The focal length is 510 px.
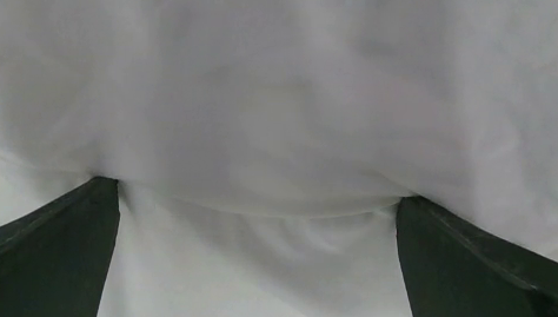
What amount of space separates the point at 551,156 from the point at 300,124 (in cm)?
6.8

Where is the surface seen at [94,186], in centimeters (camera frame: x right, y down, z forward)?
(-4.9, 0.8, 13.5)

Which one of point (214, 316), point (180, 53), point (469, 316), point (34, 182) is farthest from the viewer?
point (214, 316)

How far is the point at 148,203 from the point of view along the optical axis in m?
0.155

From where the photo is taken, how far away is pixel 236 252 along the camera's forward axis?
0.162 m

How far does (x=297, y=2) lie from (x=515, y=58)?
5.6cm

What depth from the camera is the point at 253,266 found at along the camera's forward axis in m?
0.164

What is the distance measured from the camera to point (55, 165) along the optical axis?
0.147 metres

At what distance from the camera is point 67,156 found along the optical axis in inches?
5.72

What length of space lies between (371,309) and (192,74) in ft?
0.307

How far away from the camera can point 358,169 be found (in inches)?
5.63

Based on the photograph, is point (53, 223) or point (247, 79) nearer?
point (53, 223)

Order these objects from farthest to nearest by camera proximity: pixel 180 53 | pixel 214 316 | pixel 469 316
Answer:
pixel 214 316 > pixel 180 53 > pixel 469 316

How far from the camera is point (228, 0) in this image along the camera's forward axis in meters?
0.125

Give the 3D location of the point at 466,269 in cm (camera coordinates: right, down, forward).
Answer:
(3.5, 2.1, 9.7)

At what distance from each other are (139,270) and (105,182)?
0.040 meters

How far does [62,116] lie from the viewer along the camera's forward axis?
0.140 meters

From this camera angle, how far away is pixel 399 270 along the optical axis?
0.158 metres

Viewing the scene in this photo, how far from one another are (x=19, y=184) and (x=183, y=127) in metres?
0.057

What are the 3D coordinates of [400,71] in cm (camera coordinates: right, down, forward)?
(3.1, -2.2, 13.1)

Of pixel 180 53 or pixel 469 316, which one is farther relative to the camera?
pixel 180 53

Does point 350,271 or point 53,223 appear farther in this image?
point 350,271

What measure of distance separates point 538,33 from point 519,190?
0.042m
